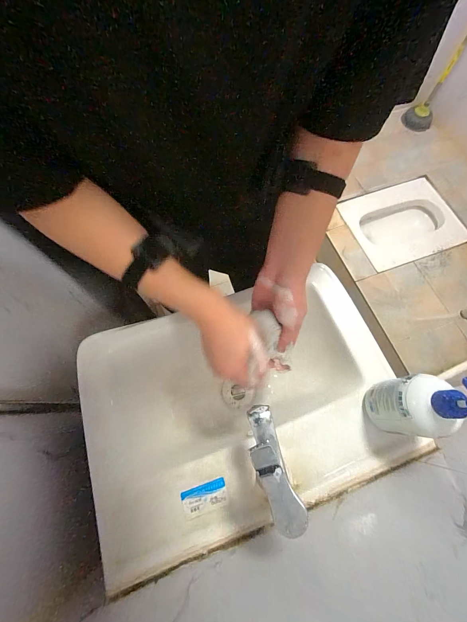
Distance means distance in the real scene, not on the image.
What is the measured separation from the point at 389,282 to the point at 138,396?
3.782ft

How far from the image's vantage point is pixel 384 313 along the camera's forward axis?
111.8cm

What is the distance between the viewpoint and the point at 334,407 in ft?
1.44

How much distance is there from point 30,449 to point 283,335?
1.380ft

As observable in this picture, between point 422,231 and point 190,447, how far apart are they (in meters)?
1.46

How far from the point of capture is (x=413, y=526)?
55.8 cm

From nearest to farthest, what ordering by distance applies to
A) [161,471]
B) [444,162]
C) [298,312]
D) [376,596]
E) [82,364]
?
[298,312]
[161,471]
[82,364]
[376,596]
[444,162]

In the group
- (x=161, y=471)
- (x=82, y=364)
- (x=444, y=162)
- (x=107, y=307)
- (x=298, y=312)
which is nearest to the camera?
(x=298, y=312)

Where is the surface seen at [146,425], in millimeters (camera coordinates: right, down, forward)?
(-151, 198, 467)

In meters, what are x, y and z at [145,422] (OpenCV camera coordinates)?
(-0.154, 0.194, 0.468)

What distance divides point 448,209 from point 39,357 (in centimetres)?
176.8

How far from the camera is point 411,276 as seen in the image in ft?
3.98

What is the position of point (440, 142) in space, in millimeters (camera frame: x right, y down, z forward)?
(1059, -862, 1374)

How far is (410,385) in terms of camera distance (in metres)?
0.34

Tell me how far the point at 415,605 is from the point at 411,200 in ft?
5.15

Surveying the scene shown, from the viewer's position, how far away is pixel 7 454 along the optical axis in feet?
1.23

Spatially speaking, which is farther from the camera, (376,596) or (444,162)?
(444,162)

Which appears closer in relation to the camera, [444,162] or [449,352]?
[449,352]

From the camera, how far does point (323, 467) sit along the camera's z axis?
1.328ft

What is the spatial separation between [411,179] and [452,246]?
0.45 m

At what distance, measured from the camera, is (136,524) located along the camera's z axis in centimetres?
37.0

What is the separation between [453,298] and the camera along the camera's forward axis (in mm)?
1149

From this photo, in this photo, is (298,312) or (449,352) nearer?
(298,312)
